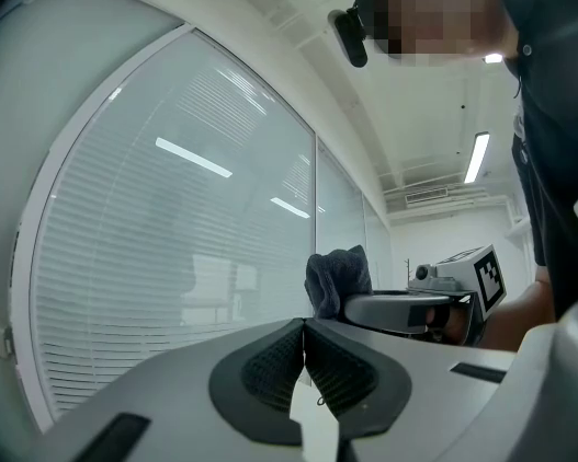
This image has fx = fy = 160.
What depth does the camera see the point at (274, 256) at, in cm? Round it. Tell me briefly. The estimated depth of the point at (274, 256) from the camera is 72 cm.
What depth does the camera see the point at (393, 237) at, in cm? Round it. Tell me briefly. The estimated depth of the point at (393, 237) from the camera is 324 cm.
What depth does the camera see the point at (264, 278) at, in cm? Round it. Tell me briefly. The estimated depth of the point at (264, 278) from the camera is 66 cm.
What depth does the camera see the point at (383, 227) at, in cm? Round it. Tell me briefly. The estimated depth of the point at (383, 227) from the camera is 265 cm.
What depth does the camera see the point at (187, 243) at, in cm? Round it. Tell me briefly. The estimated depth of the point at (187, 243) from the camera is 46 cm.
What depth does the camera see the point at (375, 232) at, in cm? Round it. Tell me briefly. The estimated depth of the point at (375, 232) from the camera is 217 cm.
